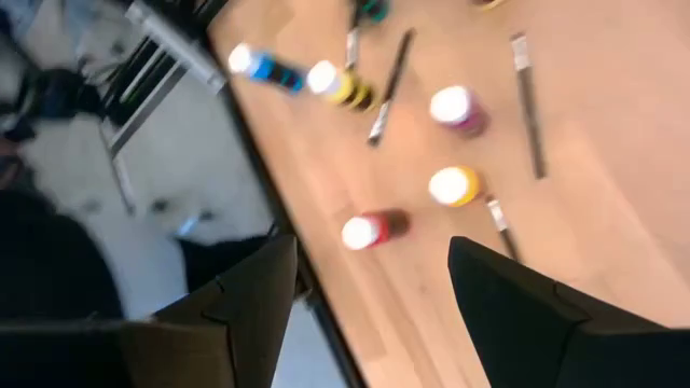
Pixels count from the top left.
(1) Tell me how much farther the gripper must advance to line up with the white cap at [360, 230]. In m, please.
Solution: 0.187 m
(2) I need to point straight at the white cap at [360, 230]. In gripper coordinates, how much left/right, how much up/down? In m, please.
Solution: right: 0.004 m, down: 0.087 m
